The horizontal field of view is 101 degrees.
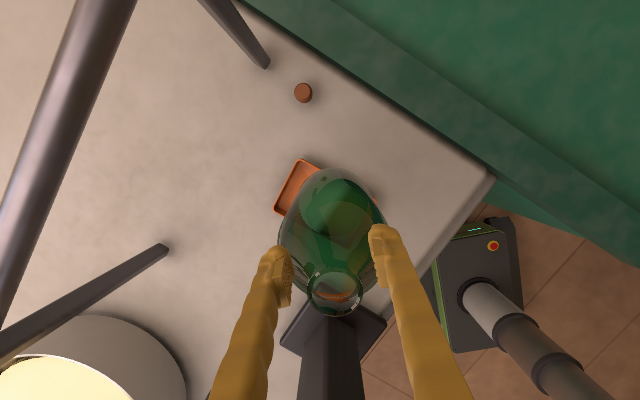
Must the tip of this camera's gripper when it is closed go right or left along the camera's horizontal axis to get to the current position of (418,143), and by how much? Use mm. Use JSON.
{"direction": "right", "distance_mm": 188}

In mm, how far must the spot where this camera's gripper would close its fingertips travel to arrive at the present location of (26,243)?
271

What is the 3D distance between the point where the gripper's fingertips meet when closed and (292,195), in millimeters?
389

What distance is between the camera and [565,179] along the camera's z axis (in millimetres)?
518

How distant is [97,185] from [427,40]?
0.739 m

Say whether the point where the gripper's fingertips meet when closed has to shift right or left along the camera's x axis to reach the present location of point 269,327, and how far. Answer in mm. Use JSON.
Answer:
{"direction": "left", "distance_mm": 27}

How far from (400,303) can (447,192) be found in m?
0.507

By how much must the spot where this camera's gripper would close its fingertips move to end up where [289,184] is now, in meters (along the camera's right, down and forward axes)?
(-0.070, -0.067, 0.377)

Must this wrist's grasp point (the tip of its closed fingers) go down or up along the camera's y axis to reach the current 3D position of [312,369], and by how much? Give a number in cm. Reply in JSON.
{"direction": "down", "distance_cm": 26.4}

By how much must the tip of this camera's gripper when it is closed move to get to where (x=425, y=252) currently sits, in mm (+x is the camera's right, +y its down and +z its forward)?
(220, 78, 401)

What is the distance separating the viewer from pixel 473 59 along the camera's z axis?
519mm

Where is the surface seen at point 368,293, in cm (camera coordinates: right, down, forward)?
(10.8, 20.8, 59.2)

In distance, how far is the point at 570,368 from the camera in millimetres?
756

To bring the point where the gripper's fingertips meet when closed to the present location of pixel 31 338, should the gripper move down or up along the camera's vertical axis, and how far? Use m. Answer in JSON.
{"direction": "down", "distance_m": 0.129}

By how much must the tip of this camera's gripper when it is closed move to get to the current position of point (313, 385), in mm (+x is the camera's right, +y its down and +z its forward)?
(-17, 265, 260)

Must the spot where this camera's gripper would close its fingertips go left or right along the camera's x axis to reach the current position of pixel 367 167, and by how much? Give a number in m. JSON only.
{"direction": "right", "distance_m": 0.089}

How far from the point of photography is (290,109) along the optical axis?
1.710ft

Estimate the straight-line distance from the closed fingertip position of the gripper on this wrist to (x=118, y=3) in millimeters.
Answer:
231

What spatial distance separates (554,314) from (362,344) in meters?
1.565

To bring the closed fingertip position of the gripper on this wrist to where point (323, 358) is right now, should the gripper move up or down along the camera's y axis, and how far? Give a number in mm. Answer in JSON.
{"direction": "down", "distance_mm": 236}
